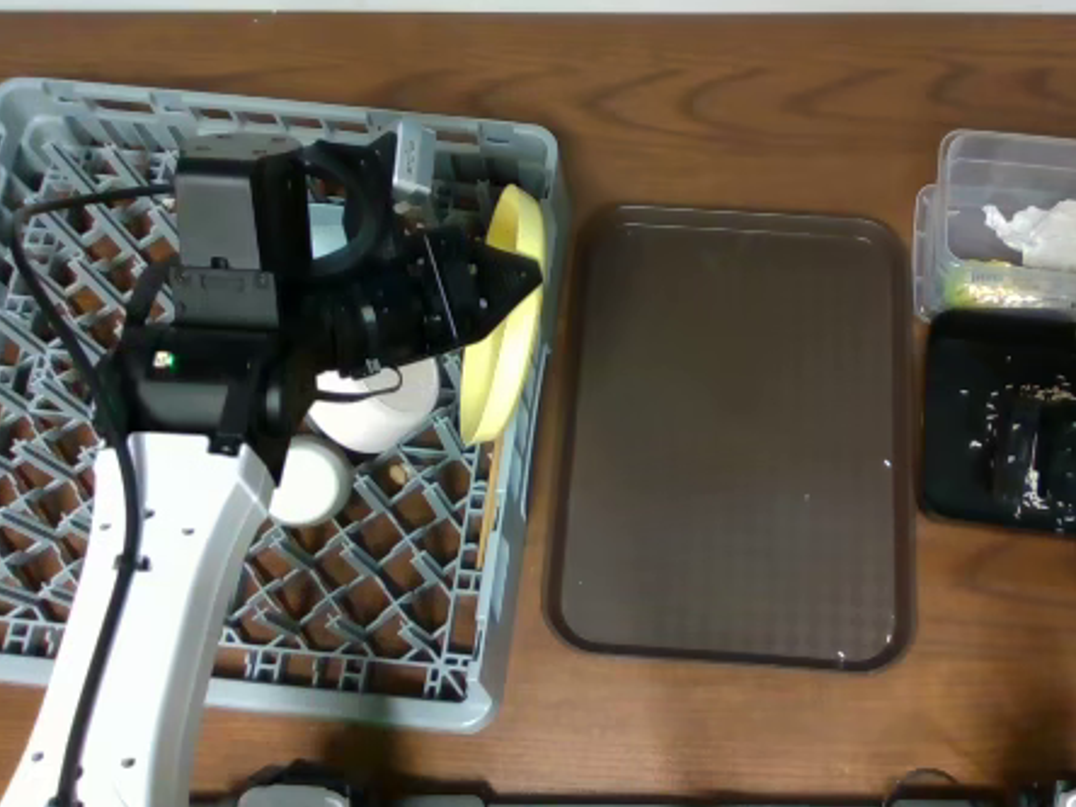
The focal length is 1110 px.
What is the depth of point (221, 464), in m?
0.471
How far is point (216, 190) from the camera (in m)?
0.508
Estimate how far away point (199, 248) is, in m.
0.521
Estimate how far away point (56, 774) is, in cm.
40.9
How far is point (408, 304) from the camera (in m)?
0.606
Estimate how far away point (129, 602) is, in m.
0.441
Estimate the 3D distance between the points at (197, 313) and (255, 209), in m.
0.061
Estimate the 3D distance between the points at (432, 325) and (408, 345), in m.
0.023
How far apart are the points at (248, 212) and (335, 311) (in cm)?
8.3
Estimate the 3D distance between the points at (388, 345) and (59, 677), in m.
0.245
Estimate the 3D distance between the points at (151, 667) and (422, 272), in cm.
25.5
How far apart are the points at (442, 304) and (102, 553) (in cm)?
21.6
